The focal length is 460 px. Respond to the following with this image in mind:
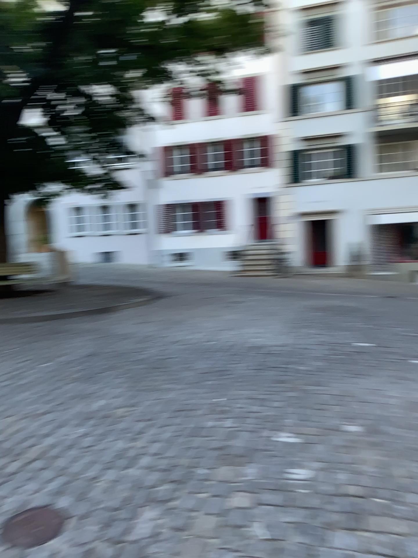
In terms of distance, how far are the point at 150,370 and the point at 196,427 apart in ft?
5.03

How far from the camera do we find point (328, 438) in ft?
9.90

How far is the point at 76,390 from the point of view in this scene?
13.4 ft

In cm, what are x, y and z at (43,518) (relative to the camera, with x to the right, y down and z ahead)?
(-78, 117, 220)

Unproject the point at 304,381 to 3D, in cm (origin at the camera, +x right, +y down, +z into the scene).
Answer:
(88, 99, 422)

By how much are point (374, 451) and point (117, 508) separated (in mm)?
1571

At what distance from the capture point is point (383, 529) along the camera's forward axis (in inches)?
81.9

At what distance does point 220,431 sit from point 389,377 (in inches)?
80.0

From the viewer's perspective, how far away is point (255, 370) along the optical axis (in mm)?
4586

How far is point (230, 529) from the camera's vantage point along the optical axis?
2098mm

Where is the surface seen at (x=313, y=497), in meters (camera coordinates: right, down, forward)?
(0.53, 1.13, 2.33)

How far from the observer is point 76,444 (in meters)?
2.98

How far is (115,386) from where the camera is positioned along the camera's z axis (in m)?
4.18

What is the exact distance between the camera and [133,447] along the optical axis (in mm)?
2928

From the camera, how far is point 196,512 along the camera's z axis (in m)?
2.23
